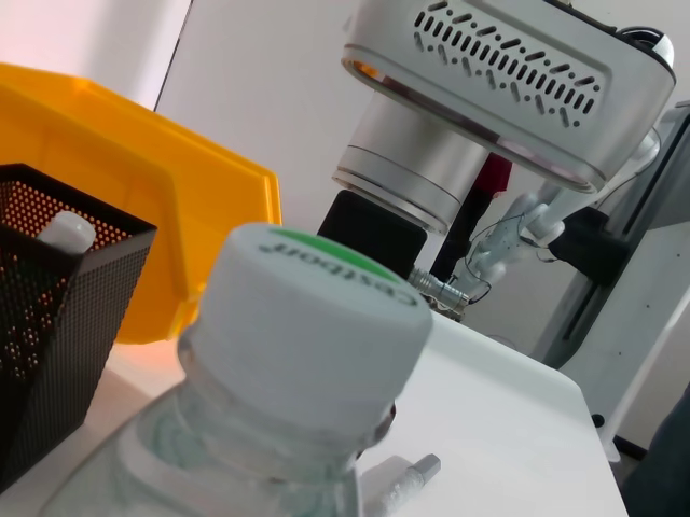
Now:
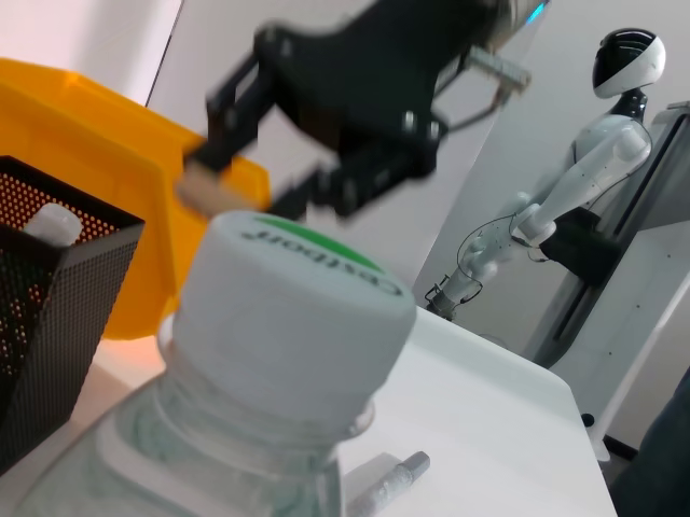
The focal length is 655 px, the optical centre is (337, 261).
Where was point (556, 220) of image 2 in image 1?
[565, 220]
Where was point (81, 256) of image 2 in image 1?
[95, 263]
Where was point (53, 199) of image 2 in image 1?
[66, 206]
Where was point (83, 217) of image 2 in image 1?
[96, 223]
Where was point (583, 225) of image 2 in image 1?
[592, 225]
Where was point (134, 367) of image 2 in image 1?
[147, 372]
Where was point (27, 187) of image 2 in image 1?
[40, 195]
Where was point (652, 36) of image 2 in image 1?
[660, 34]
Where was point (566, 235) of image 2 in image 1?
[575, 235]
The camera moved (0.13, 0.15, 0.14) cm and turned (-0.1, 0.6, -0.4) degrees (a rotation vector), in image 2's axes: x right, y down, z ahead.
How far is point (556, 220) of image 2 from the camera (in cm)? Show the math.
Same point in image 1: (565, 220)
Lens distortion: small
Corrected for the turn = (565, 220) rotated by (0.1, -0.6, 0.4) degrees = (558, 221)
Shift in x = 558 − 556 = 2 px, too small to triangulate
Depth ≈ 188.4 cm
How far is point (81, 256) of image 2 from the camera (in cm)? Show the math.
Same point in image 1: (95, 263)
Lens distortion: small
Corrected for the turn = (95, 263) rotated by (0.1, -0.6, 0.4) degrees = (87, 260)
Shift in x = 87 − 81 = 6 px, too small to triangulate
Depth ≈ 24.8 cm
